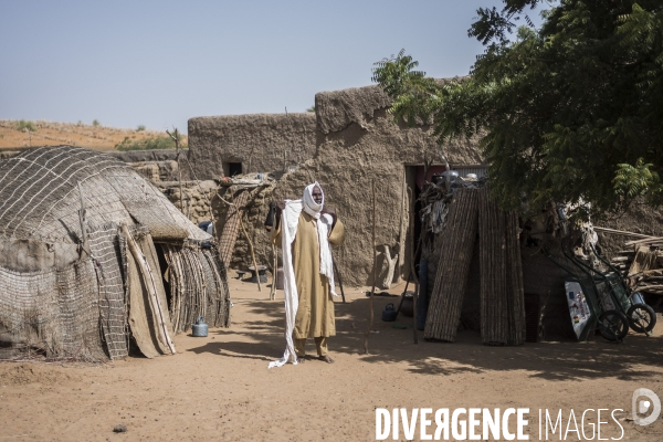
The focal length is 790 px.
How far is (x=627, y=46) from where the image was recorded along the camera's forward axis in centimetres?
716

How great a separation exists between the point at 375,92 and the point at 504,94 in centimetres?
472

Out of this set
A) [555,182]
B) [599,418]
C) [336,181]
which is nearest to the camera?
[599,418]

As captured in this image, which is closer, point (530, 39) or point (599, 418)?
point (599, 418)

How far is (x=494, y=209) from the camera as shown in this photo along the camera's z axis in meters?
9.16

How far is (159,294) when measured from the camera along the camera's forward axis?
8.89m

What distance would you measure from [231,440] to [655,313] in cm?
637

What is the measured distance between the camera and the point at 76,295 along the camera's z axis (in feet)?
26.5

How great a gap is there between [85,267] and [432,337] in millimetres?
3946

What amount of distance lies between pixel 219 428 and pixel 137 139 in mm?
34834

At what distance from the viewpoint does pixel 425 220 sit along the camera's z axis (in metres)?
10.5

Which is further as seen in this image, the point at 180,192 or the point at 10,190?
the point at 180,192

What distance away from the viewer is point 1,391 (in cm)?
707

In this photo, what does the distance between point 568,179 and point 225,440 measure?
378 centimetres

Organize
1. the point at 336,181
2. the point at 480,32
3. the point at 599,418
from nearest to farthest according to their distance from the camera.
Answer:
the point at 599,418 < the point at 480,32 < the point at 336,181

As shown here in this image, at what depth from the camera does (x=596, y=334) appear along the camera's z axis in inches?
370

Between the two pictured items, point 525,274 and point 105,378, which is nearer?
point 105,378

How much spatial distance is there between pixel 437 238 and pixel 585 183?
9.96ft

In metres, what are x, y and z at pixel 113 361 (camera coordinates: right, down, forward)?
(-2.25, 1.45, 8.16)

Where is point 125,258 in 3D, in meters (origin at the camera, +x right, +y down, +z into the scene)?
(-2.20, 0.40, 8.45)

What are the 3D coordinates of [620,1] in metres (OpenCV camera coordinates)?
(2.82, -2.14, 7.71)

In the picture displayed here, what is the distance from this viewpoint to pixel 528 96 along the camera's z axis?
795 cm

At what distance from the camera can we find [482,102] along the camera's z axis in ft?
27.1
